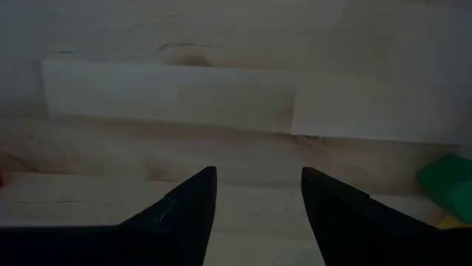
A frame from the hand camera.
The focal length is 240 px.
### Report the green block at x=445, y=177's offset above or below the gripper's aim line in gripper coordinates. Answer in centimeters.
It's 3.2 centimeters down in the gripper's frame.

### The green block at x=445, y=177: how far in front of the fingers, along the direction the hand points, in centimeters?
About 5.2 centimeters along the axis.

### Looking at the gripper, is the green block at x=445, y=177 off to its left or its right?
I'm going with right.

